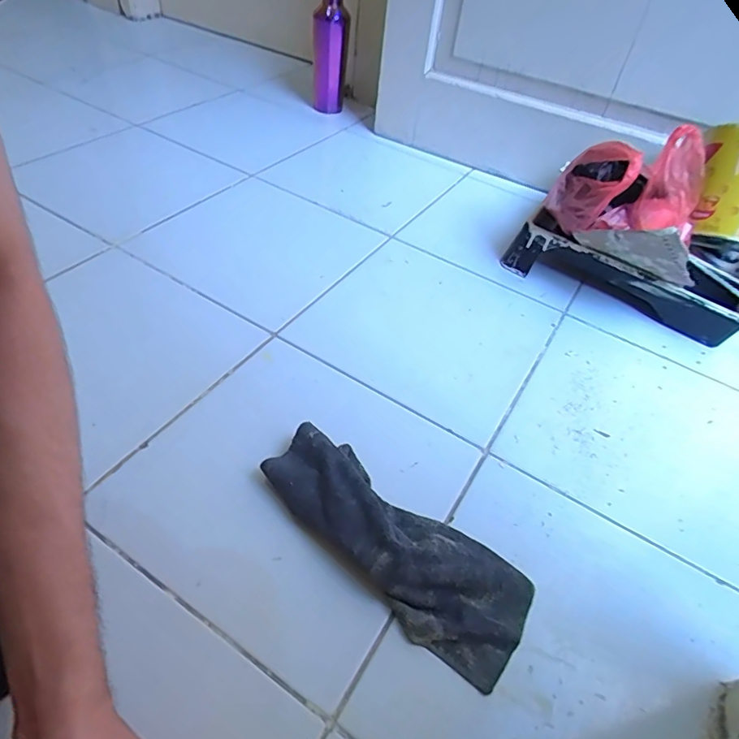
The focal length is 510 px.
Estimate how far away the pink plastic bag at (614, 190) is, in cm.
68.7
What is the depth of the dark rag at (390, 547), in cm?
46.4
